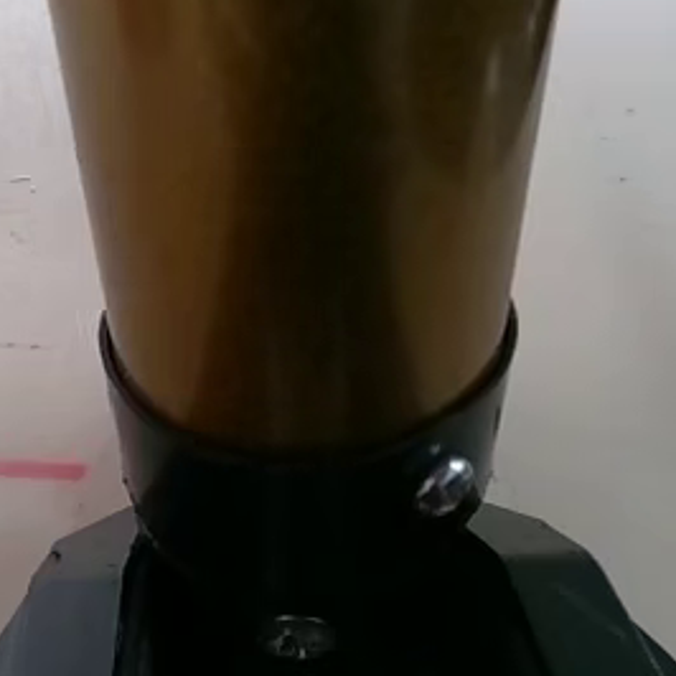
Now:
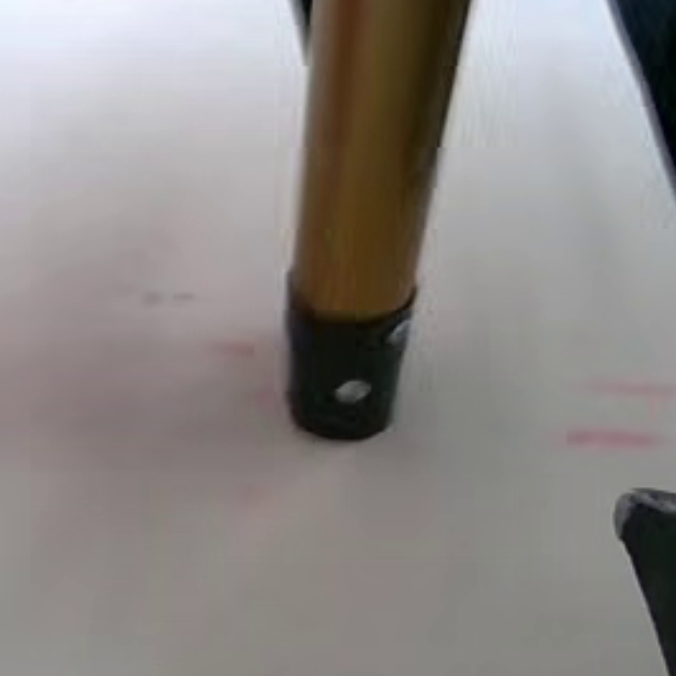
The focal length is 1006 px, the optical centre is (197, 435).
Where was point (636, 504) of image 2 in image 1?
on the gripper
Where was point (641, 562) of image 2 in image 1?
on the gripper
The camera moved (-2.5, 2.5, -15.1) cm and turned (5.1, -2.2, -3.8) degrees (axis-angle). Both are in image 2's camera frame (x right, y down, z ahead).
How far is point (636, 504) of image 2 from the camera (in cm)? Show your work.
Same point in image 1: it moves with the camera, so can't triangulate
Estimated depth ≈ 10.4 cm
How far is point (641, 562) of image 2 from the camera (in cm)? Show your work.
Same point in image 1: it moves with the camera, so can't triangulate
Estimated depth ≈ 10.3 cm
